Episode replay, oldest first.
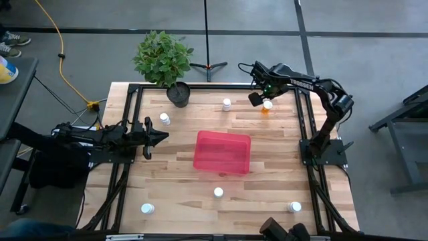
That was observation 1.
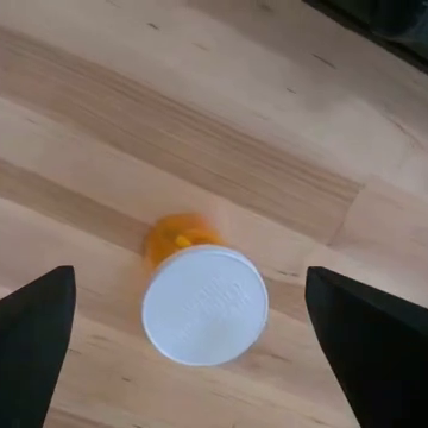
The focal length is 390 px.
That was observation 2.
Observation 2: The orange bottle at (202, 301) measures 42 millimeters across.
